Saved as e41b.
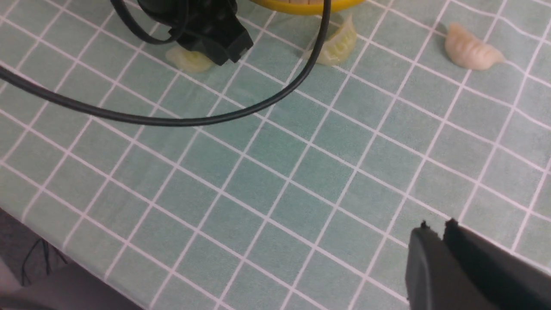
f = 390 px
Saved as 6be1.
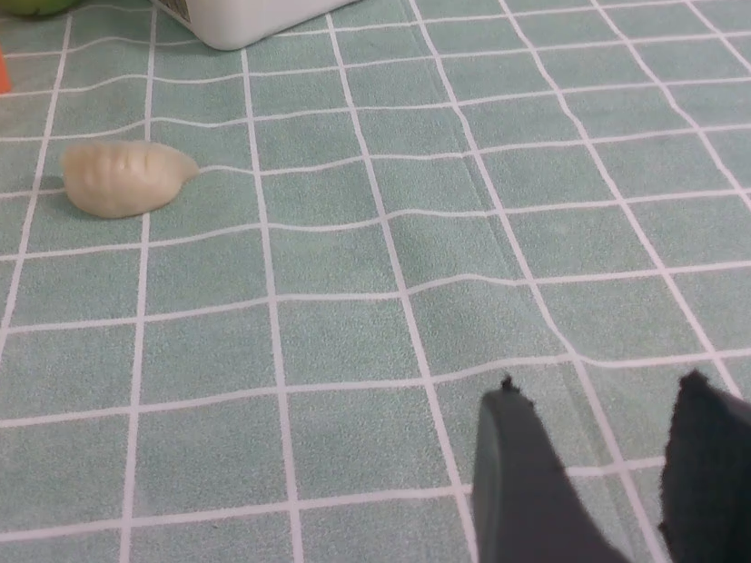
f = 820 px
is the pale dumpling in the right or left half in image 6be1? left
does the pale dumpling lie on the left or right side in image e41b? right
